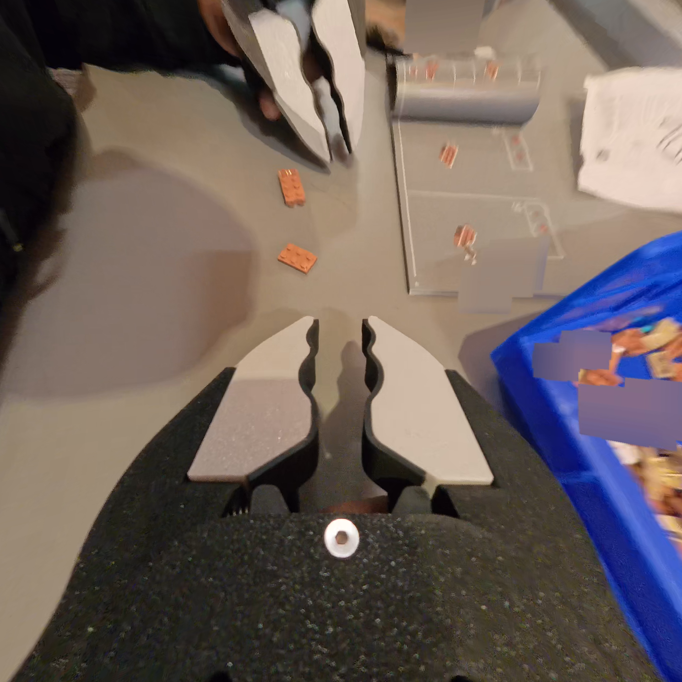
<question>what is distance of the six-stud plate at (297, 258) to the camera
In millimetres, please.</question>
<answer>204 mm</answer>
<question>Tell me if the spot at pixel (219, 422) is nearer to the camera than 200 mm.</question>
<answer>yes</answer>
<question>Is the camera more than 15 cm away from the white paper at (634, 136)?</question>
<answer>yes</answer>
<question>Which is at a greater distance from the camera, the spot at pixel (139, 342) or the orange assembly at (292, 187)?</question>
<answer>the orange assembly at (292, 187)</answer>
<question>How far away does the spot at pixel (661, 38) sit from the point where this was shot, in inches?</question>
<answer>14.5 in</answer>
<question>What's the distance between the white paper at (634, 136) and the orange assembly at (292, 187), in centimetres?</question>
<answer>31.9 cm</answer>
